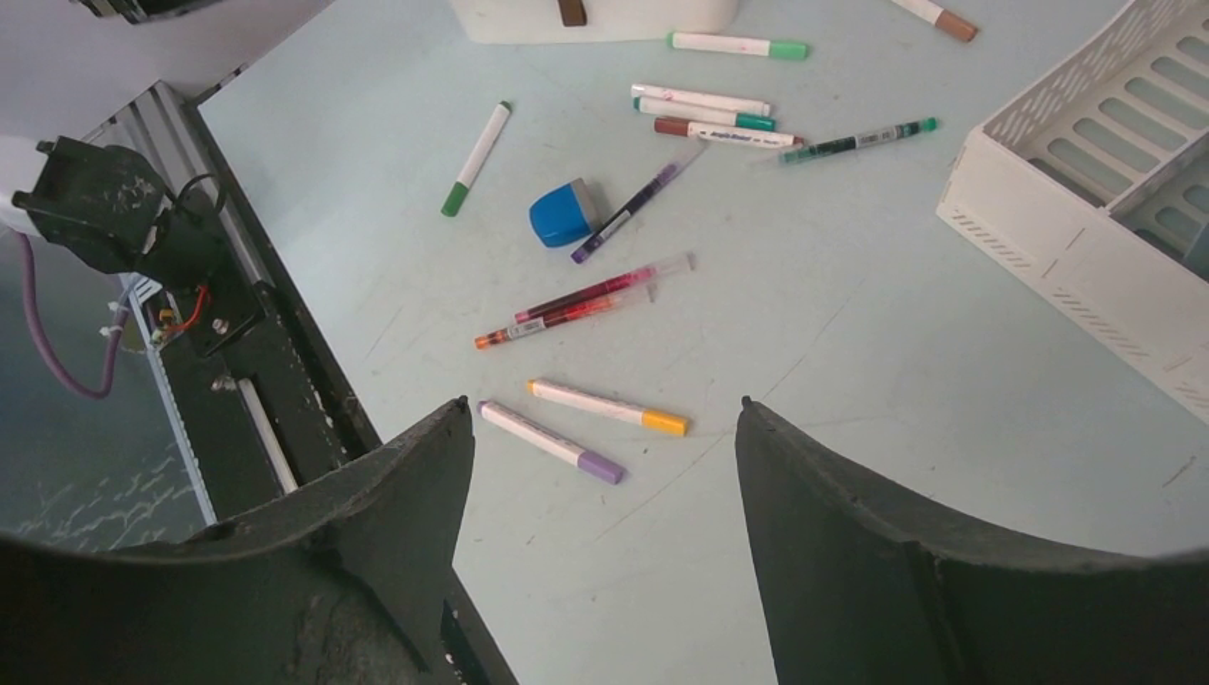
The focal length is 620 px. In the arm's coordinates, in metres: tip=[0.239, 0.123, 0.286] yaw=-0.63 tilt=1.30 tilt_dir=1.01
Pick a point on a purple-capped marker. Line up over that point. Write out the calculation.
Purple-capped marker: pixel (580, 457)
Spot straight below the gripper: (709, 530)
Offset right in the image ~ -0.085 m
Offset up in the image ~ 0.050 m
Image right, in the arm's axes = (cos(yaw), sin(yaw)) = (cos(-0.63), sin(-0.63)) = (0.808, -0.589)
Image up, in the arm's axes = (-sin(yaw), cos(yaw)) = (0.589, 0.808)
Move = offset right * image right + offset up * image up = -0.085 * (0.808, -0.589) + 0.050 * (0.589, 0.808) = (-0.039, 0.090) m
Target = tip + move = (0.239, 0.123) + (-0.039, 0.090) = (0.200, 0.213) m
Length of the move = sqrt((-0.039)**2 + 0.090**2) = 0.098 m
Lined up before the move (within 0.02 m)? 0.098 >= 0.02, so no
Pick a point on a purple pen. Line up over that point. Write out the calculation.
Purple pen: pixel (669, 171)
Spot straight below the gripper: (709, 530)
Offset right in the image ~ -0.013 m
Offset up in the image ~ 0.280 m
Image right, in the arm's axes = (cos(yaw), sin(yaw)) = (cos(-0.63), sin(-0.63)) = (0.808, -0.589)
Image up, in the arm's axes = (-sin(yaw), cos(yaw)) = (0.589, 0.808)
Move = offset right * image right + offset up * image up = -0.013 * (0.808, -0.589) + 0.280 * (0.589, 0.808) = (0.154, 0.234) m
Target = tip + move = (0.239, 0.123) + (0.154, 0.234) = (0.393, 0.357) m
Length of the move = sqrt(0.154**2 + 0.234**2) = 0.280 m
Lined up before the move (within 0.02 m)? 0.280 >= 0.02, so no
